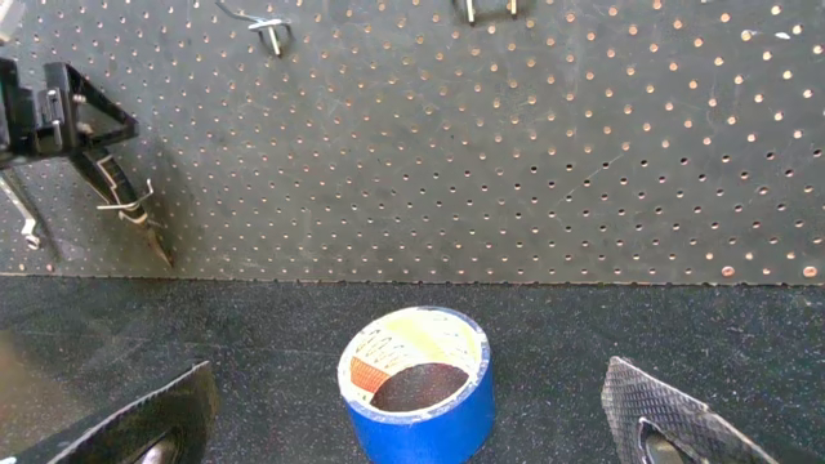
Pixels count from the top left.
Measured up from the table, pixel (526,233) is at 49mm.
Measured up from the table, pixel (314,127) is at 151mm.
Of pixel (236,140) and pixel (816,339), pixel (236,140) is higher.
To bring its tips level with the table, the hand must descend 161mm.
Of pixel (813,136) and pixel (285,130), pixel (813,136) is lower.
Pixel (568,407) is 0mm above the table.
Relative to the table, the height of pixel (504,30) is 203mm.
